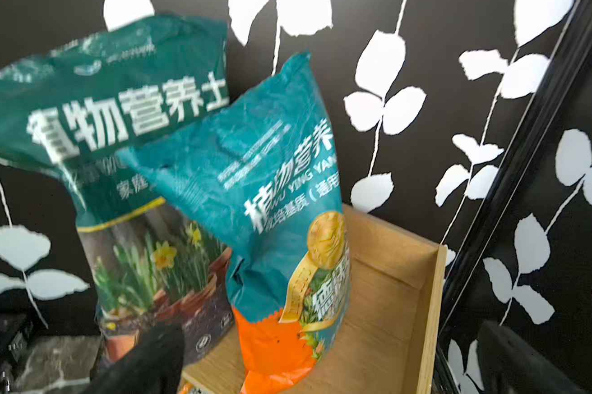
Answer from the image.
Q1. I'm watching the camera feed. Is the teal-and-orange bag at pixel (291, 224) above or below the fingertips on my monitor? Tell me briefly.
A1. In the frame, the teal-and-orange bag at pixel (291, 224) is above the fingertips.

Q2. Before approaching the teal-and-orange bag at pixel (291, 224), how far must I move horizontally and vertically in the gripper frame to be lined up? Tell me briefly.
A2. Move 3.5 centimeters left and 8.5 centimeters down.

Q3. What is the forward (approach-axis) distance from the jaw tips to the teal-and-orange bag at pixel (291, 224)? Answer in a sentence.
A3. The gripper's remaining advance to be level with the teal-and-orange bag at pixel (291, 224) is 16.7 centimeters.

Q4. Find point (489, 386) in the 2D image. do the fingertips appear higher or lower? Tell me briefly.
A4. The fingertips are higher in the 2D image.

